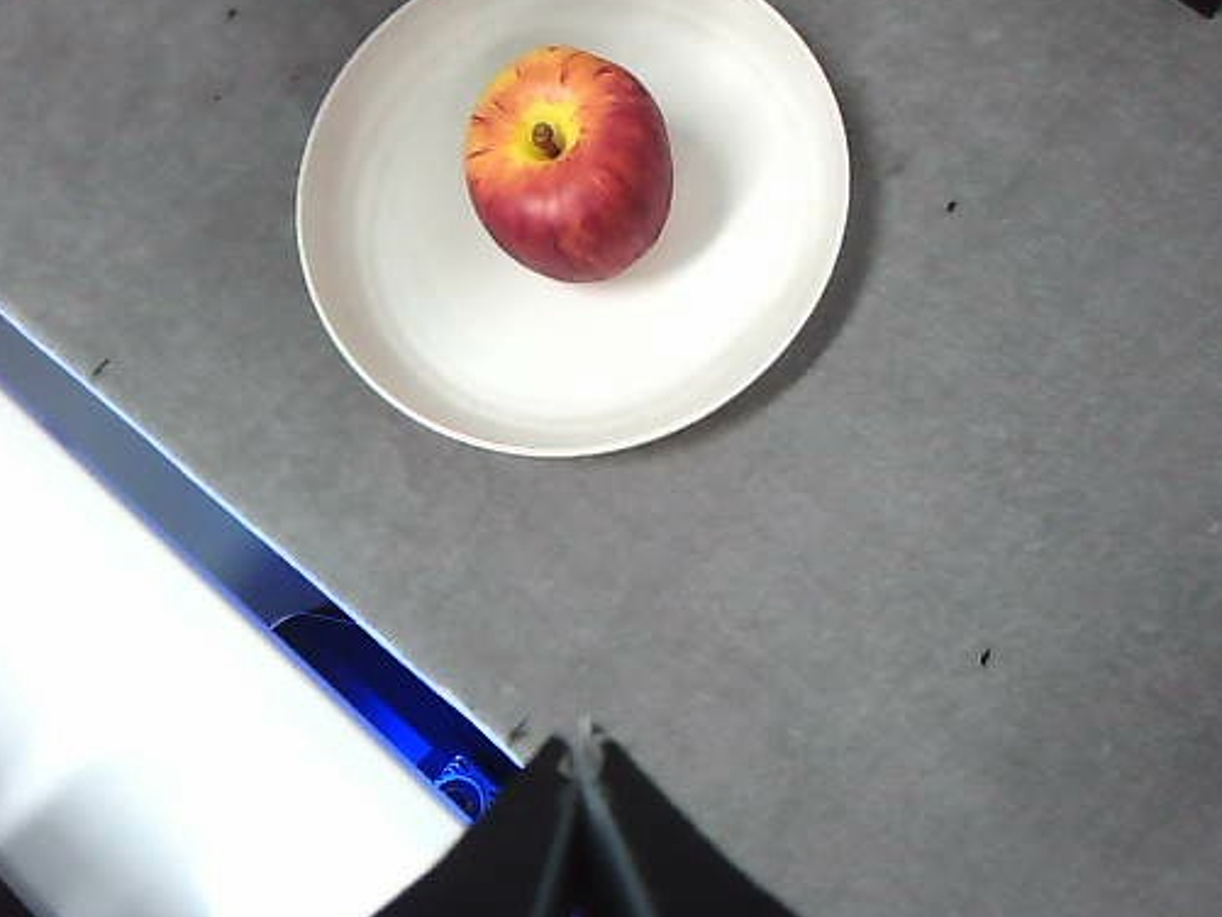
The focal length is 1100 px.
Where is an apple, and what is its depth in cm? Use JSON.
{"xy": [564, 137], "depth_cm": 36.1}
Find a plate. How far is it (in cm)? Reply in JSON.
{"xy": [506, 357], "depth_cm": 40.8}
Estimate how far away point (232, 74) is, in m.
0.451
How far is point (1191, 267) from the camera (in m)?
0.389
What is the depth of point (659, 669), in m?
0.385
